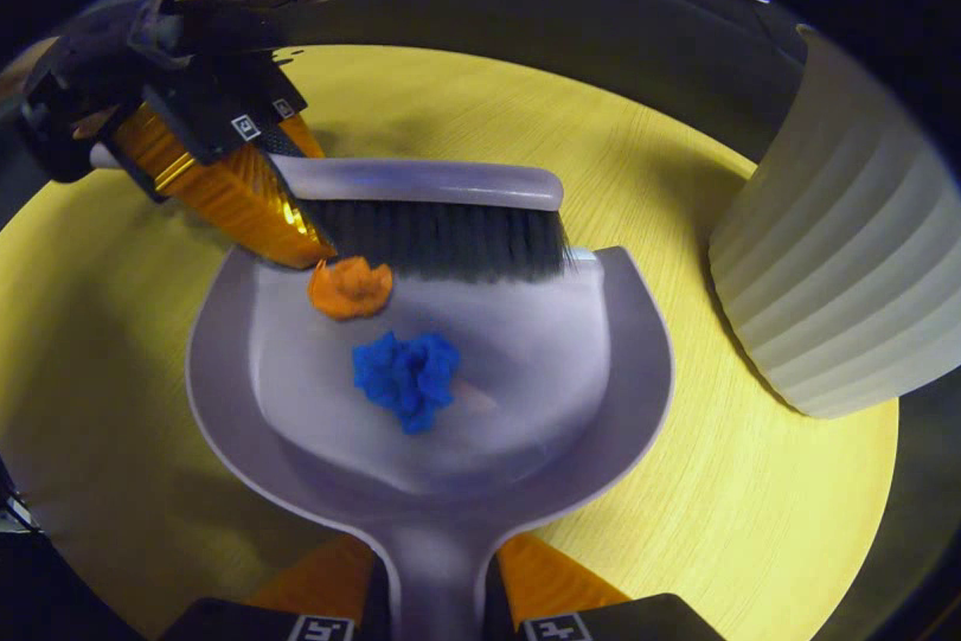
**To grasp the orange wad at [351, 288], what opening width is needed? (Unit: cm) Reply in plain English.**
The width of the orange wad at [351, 288] is 4.0 cm.

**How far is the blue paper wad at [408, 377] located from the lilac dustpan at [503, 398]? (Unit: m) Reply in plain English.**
The estimated distance from the lilac dustpan at [503, 398] to the blue paper wad at [408, 377] is 0.042 m.

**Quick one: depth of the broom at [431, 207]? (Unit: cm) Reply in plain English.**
The depth of the broom at [431, 207] is 15.6 cm.

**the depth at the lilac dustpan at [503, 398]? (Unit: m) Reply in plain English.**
The z-distance from the camera to the lilac dustpan at [503, 398] is 0.159 m.

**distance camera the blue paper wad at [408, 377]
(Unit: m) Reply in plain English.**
The blue paper wad at [408, 377] appears at a camera distance of 0.157 m.

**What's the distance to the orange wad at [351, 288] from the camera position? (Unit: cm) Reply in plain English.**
The camera sees the orange wad at [351, 288] at a depth of 16.3 cm.

